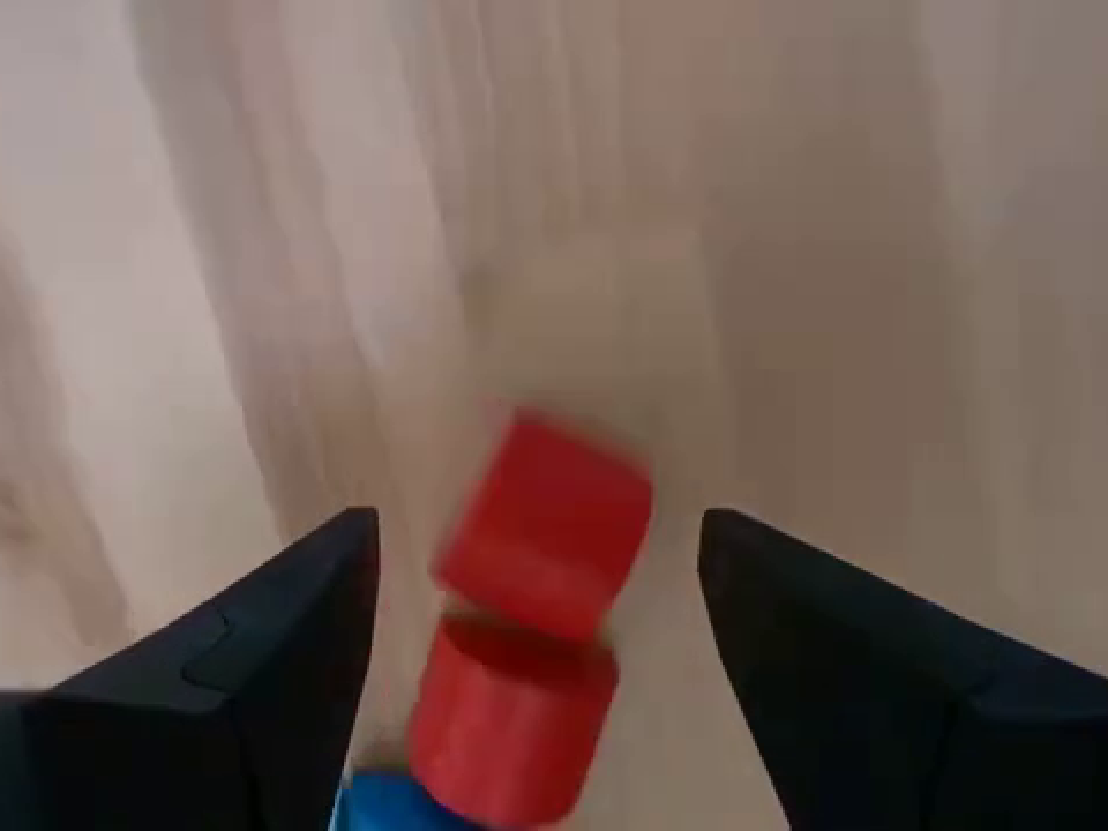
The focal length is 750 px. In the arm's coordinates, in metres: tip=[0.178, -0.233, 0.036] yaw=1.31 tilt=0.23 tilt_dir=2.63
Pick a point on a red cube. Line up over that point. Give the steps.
Red cube: pixel (545, 522)
Where the gripper would land: (518, 511)
Gap right in the image ≈ 0.005 m
Gap up in the image ≈ -0.003 m
Image right, in the arm's axes = (cos(yaw), sin(yaw)) = (cos(1.31), sin(1.31)) = (0.258, 0.966)
Image up, in the arm's axes = (-sin(yaw), cos(yaw)) = (-0.966, 0.258)
Move = gap right × image right + gap up × image up = 0.005 × (0.258, 0.966) + (-0.003) × (-0.966, 0.258) = (0.004, 0.004) m
New position = tip + move = (0.178, -0.233) + (0.004, 0.004) = (0.182, -0.229) m
Length of the move = √(0.004² + 0.004²) = 0.006 m
Lined up to begin with (within 0.02 m)? 0.006 < 0.02, so yes
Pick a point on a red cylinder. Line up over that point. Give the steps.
Red cylinder: pixel (511, 719)
Where the gripper would land: (518, 511)
Gap right in the image ≈ -0.001 m
Gap up in the image ≈ -0.039 m
Image right, in the arm's axes = (cos(yaw), sin(yaw)) = (cos(1.31), sin(1.31)) = (0.258, 0.966)
Image up, in the arm's axes = (-sin(yaw), cos(yaw)) = (-0.966, 0.258)
Move = gap right × image right + gap up × image up = -0.001 × (0.258, 0.966) + (-0.039) × (-0.966, 0.258) = (0.037, -0.011) m
New position = tip + move = (0.178, -0.233) + (0.037, -0.011) = (0.215, -0.244) m
Length of the move = √(0.037² + (-0.011)²) = 0.039 m
Lined up to begin with (within 0.02 m)? 0.039 ≥ 0.02, so no
